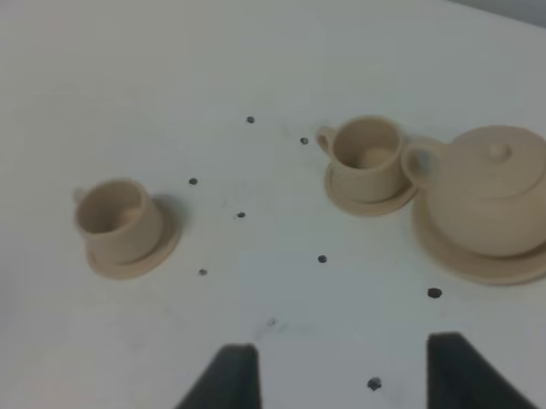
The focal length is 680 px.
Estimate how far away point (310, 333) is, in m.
0.44
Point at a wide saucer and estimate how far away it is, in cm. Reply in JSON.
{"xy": [489, 268], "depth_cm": 43.4}
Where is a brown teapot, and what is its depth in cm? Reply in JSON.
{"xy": [500, 203], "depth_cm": 40.0}
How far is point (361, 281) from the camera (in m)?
0.46
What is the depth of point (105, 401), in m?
0.44
